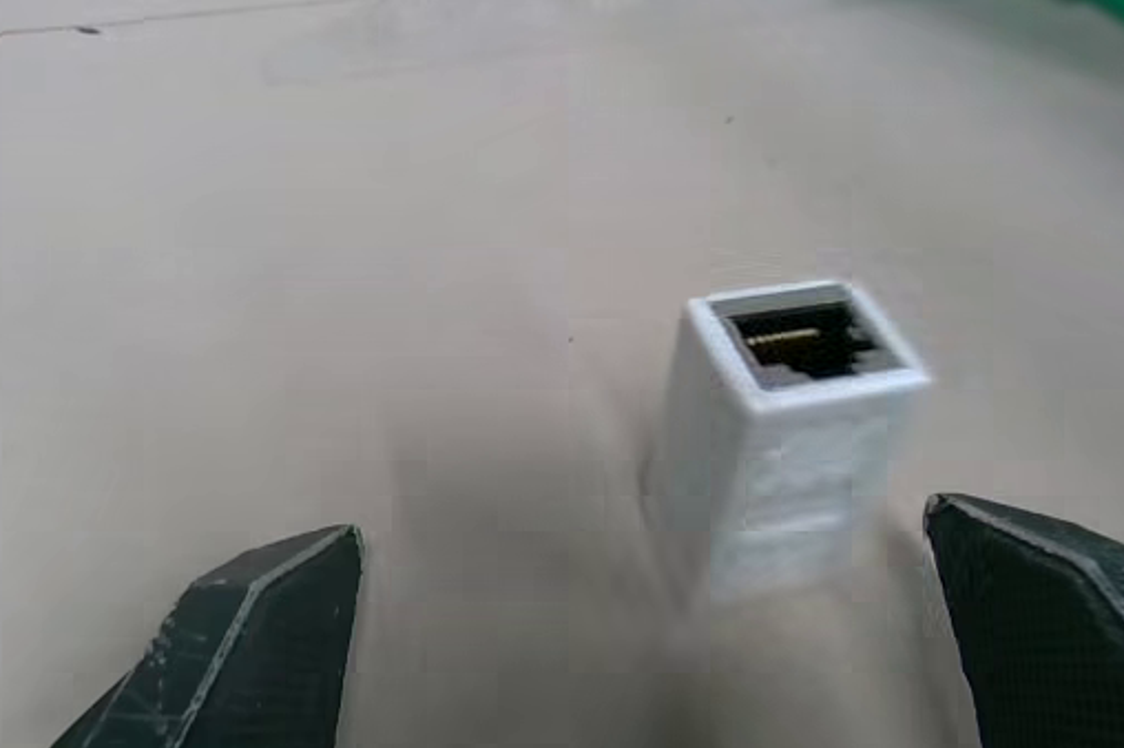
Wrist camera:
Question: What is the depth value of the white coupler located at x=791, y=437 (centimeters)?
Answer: about 9.1 centimeters

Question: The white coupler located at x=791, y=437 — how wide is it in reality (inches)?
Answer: about 1.0 inches

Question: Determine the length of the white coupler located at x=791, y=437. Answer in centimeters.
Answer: about 3.9 centimeters

